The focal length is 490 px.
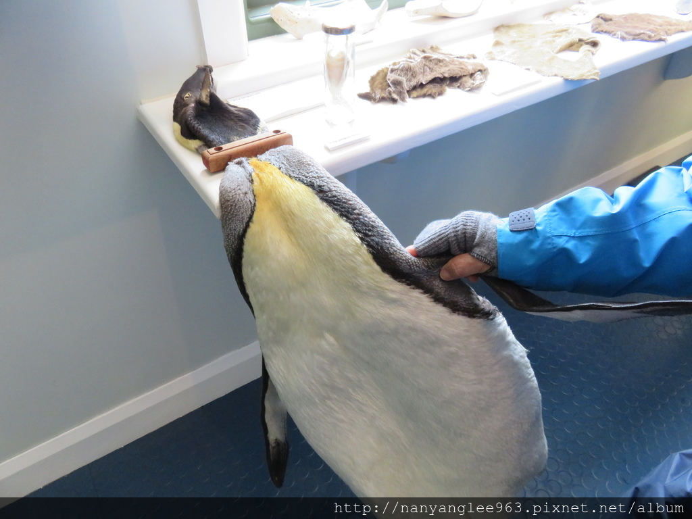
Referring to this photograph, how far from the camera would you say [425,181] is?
1239 mm

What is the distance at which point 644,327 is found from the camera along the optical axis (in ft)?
4.53

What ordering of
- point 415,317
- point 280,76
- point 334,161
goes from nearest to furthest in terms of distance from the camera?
1. point 415,317
2. point 334,161
3. point 280,76

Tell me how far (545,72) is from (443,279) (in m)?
0.55

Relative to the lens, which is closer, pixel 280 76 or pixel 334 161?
pixel 334 161

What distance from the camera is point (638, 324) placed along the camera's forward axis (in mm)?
1390

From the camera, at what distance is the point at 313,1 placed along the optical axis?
1.00 metres

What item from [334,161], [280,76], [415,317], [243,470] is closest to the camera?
[415,317]

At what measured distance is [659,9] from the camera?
1.18 meters

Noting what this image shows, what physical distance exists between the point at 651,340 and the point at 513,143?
0.66 m

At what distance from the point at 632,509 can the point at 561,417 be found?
0.23 metres

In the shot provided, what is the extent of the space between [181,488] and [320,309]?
77 cm

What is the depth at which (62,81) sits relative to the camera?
2.35 feet

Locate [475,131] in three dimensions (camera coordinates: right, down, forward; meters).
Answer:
(0.32, -0.32, 1.23)

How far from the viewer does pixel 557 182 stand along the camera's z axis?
5.34 feet

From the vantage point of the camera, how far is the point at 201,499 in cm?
107

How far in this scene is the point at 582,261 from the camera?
59 cm

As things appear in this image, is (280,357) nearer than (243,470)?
Yes

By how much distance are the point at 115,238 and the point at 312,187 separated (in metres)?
0.53

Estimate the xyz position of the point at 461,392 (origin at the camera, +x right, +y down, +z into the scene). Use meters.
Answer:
(0.13, 0.16, 0.57)

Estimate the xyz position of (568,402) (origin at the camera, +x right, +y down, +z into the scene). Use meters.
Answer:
(0.55, 0.35, 1.20)

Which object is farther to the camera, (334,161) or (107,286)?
(107,286)

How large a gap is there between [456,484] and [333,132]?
0.52 meters
